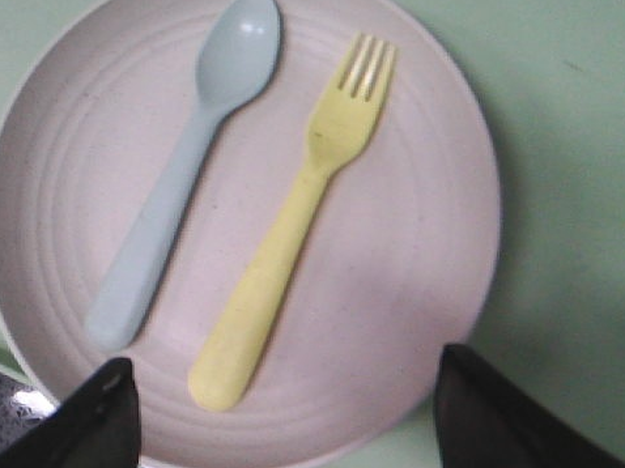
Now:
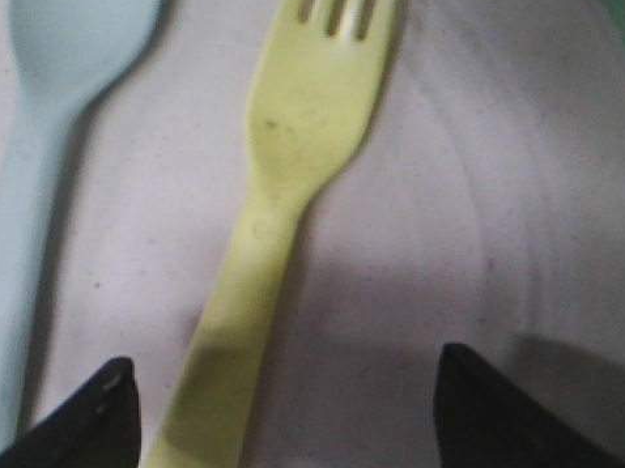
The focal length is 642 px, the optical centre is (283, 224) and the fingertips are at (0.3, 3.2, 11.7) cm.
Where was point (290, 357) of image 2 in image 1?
[312, 255]
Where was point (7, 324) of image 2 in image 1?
[168, 215]
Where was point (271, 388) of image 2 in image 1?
[299, 271]
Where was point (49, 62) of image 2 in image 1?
[212, 90]
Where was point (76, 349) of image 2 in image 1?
[197, 239]
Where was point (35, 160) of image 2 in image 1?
[199, 135]
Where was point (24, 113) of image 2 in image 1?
[196, 112]
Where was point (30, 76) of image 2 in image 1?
[201, 95]
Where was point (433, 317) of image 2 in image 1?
[390, 243]
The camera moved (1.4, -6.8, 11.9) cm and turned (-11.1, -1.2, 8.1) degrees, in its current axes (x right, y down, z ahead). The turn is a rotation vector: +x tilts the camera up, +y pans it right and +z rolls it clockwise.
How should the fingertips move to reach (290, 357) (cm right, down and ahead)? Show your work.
In image 1: (312, 255)
Lens distortion: small
Corrected for the turn = (312, 255) rotated by (11.1, 1.2, -8.1) degrees = (321, 125)
Disparity in y = 125 - 357 = -232 px
Pixels from centre = 125 - 224 = -99 px
Depth = (focal length * move down - pixels from centre * move ahead) / disparity = (642 * (-6.8) - (-99) * 11.9) / (-232) = (-4365.6 - (-1178.1)) / (-232) = -3187.5 / (-232) = 13.7 cm
Right of the camera = (x - centre x) * depth / focal length = (290 - 283) * 13.7 / 642 = 0.1 cm
Down from the camera = (y - centre y) * depth / focal length = (357 - 224) * 13.7 / 642 = 2.8 cm
From the fingertips = (right, down, depth) - fingertips = (0.1, 2.8, 13.7) - (0.3, 3.2, 11.7) = (-0.2, -0.4, 2.0) cm
Between the fingers? no
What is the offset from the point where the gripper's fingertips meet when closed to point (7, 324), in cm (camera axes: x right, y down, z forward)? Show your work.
In image 1: (168, 215)
Lens distortion: small
Corrected for the turn = (168, 215) rotated by (11.1, 1.2, -8.1) degrees = (171, 105)
Disparity in y = 105 - 324 = -219 px
Pixels from centre = 105 - 224 = -119 px
Depth = (focal length * move down - pixels from centre * move ahead) / disparity = (642 * (-6.8) - (-119) * 11.9) / (-219) = (-4365.6 - (-1416.1)) / (-219) = -2949.5 / (-219) = 13.5 cm
Right of the camera = (x - centre x) * depth / focal length = (7 - 283) * 13.5 / 642 = -5.8 cm
Down from the camera = (y - centre y) * depth / focal length = (324 - 224) * 13.5 / 642 = 2.1 cm
From the fingertips = (right, down, depth) - fingertips = (-5.8, 2.1, 13.5) - (0.3, 3.2, 11.7) = (-6.1, -1.1, 1.8) cm
Between the fingers? no
